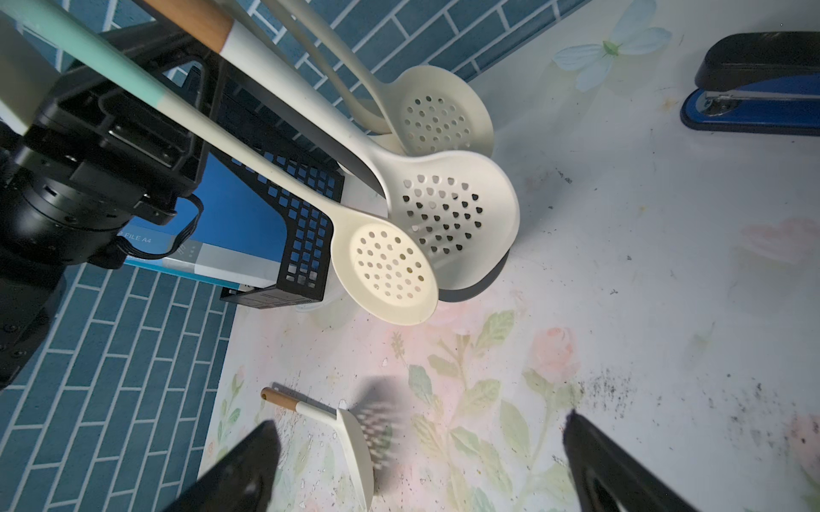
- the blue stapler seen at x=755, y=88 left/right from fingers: Right: 25.9 centimeters
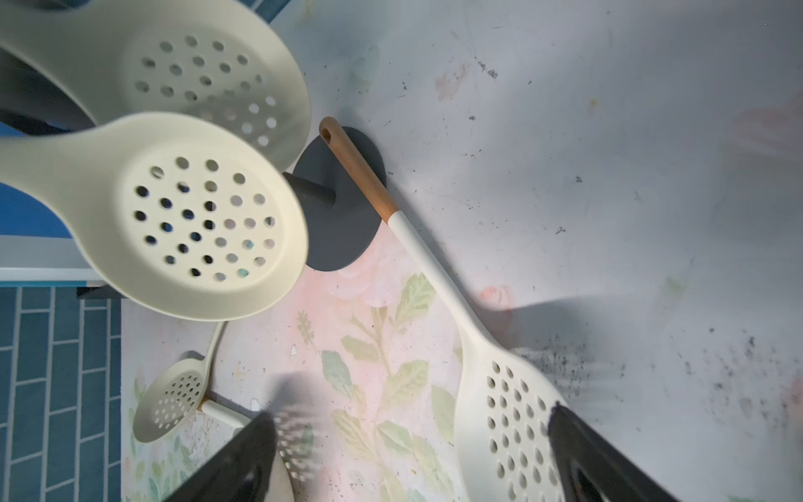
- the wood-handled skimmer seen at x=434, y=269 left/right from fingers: Right: 2.1 centimeters
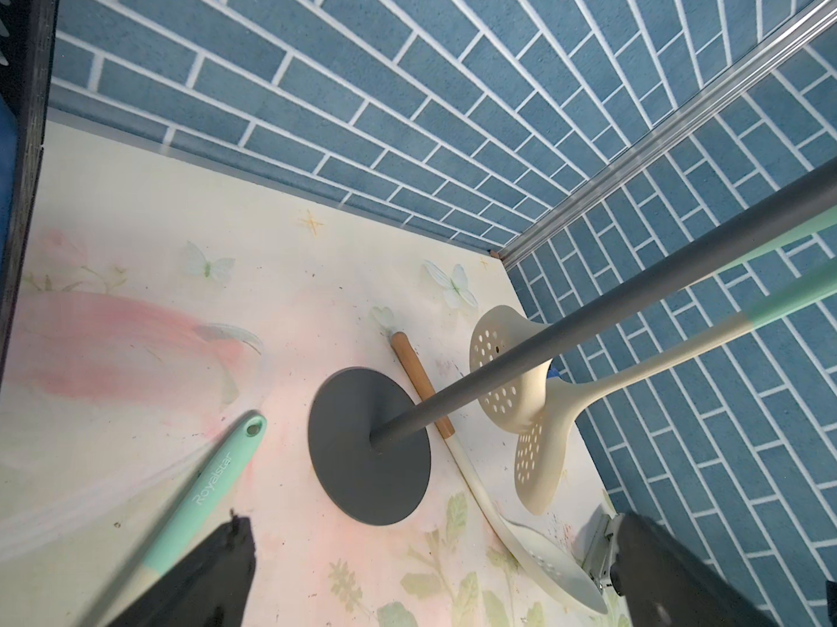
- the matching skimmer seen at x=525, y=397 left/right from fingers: Right: 6.9 centimeters
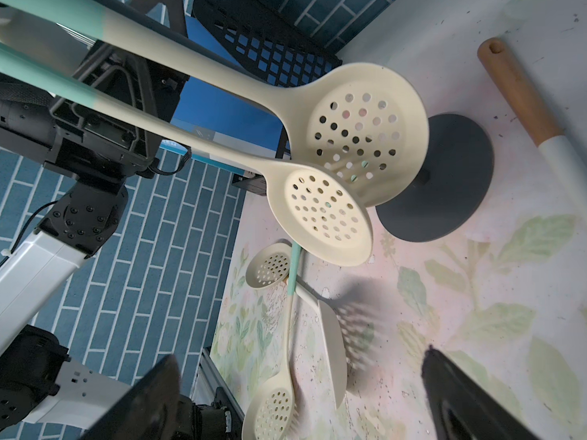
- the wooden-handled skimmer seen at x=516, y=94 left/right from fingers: Right: 19.1 centimeters
